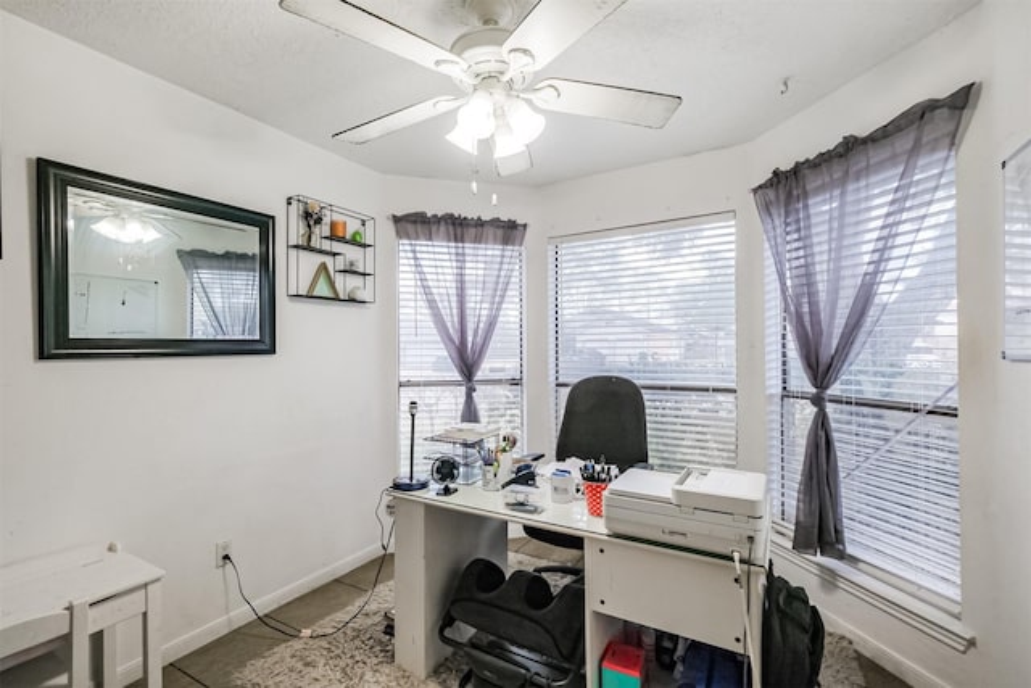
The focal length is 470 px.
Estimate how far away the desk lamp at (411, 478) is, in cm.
198.8
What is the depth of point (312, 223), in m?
2.617
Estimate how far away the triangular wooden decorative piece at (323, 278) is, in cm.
267.8
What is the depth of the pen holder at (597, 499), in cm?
172.8
